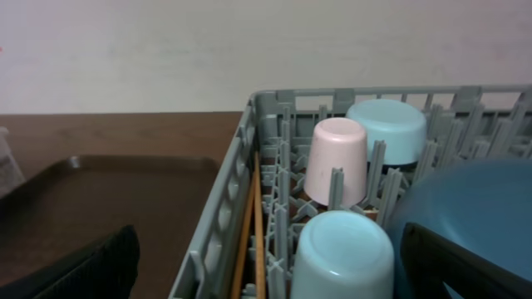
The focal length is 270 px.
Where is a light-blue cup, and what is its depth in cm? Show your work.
Position in the image: (345, 254)
Endpoints: (296, 254), (393, 254)
Apparent size = 393 - 296 = 97 px
True size: about 5.7 cm
Distance = focal length * true size / apparent size = 270 * 5.7 / 97 = 15.9 cm
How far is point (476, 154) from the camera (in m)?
0.387
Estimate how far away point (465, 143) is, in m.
0.403
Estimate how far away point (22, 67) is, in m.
0.645
